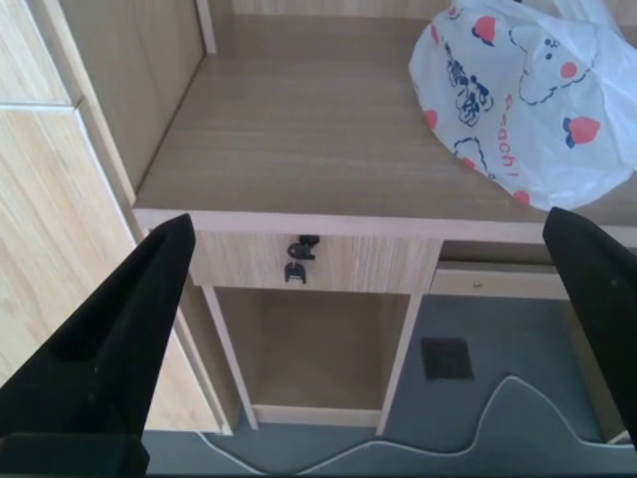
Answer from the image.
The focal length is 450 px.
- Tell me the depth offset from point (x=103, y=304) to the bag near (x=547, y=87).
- 274 millimeters
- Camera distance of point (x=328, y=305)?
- 1046 millimeters
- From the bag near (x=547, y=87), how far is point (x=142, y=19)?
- 399 millimeters
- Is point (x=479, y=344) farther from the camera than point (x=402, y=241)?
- yes
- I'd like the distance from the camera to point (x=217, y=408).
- 858 millimeters
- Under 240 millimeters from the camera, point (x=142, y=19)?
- no
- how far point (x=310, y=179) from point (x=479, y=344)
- 809 millimeters
